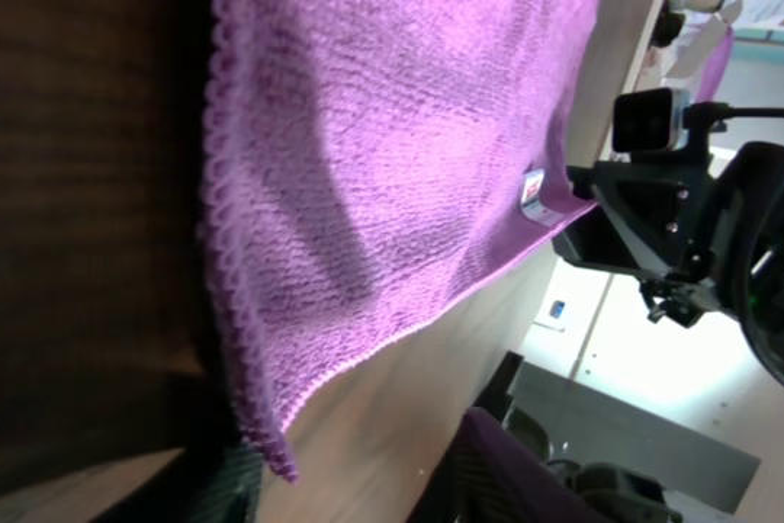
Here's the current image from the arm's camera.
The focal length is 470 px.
In a straight line, how far is the small white tag from the fingertips?
20 cm
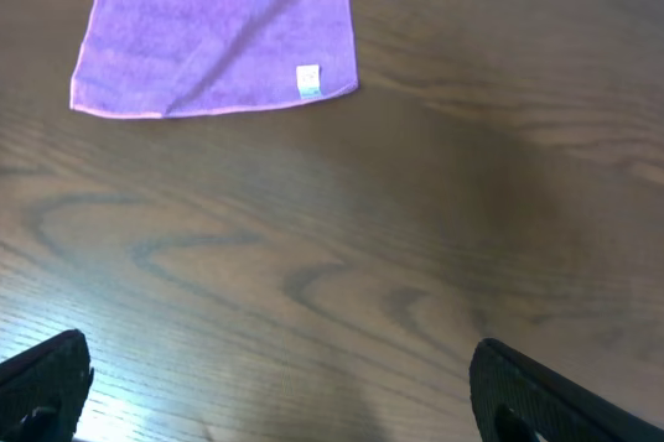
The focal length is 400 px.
In a straight line, how far is the cloth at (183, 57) from the fingertips?
36 cm
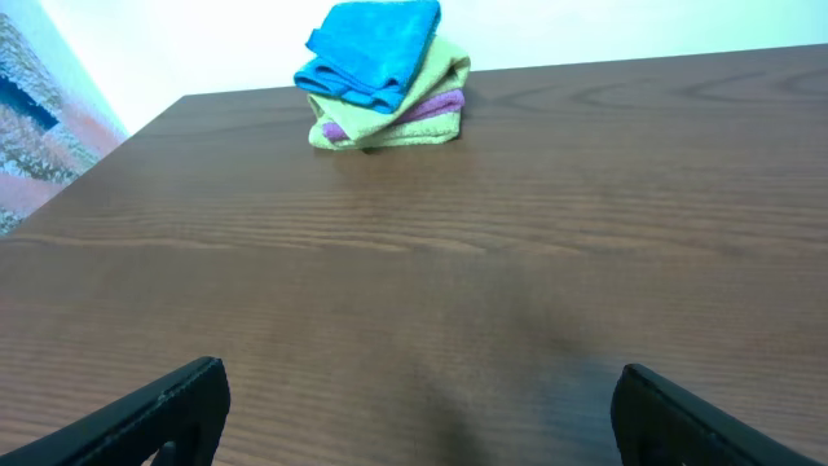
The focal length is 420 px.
In a straight line, how far is the bright blue cloth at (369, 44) from the fingertips?
41 cm
